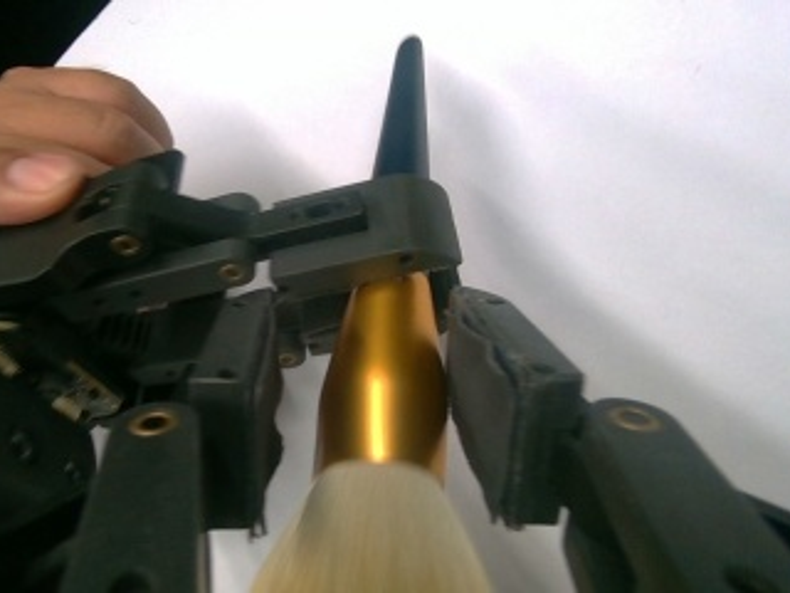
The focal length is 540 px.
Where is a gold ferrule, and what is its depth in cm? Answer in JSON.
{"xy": [381, 406], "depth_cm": 8.3}
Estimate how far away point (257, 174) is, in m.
0.231
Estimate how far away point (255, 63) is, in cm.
26.6
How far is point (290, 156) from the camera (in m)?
0.226
